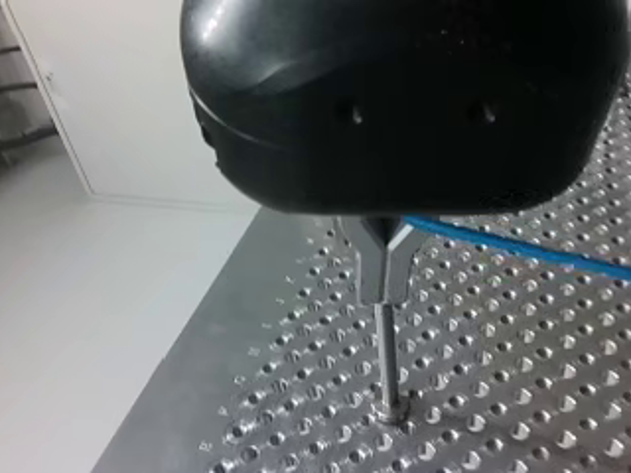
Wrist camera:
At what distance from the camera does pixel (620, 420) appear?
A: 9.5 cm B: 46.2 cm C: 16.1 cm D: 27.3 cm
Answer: D
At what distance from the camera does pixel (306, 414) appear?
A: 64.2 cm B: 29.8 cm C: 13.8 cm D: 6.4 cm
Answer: B
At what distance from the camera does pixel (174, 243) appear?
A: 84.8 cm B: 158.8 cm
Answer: B
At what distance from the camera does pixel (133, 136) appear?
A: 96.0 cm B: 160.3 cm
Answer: B
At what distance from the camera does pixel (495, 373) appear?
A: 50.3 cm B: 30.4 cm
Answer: B
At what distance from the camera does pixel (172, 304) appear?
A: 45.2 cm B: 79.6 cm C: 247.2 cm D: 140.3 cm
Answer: D
